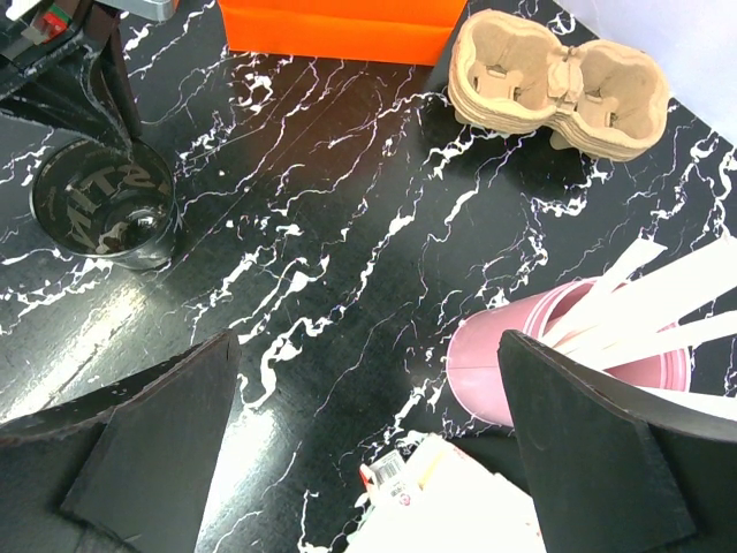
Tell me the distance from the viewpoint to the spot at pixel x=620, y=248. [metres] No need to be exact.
0.47 metres
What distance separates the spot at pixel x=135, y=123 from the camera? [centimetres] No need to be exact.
31 centimetres
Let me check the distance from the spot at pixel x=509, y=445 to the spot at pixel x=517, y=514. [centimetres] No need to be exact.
5 centimetres
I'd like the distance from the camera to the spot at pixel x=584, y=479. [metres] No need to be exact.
0.09 metres
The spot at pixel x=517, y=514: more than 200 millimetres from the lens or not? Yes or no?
Yes
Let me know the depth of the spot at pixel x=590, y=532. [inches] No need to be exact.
3 inches
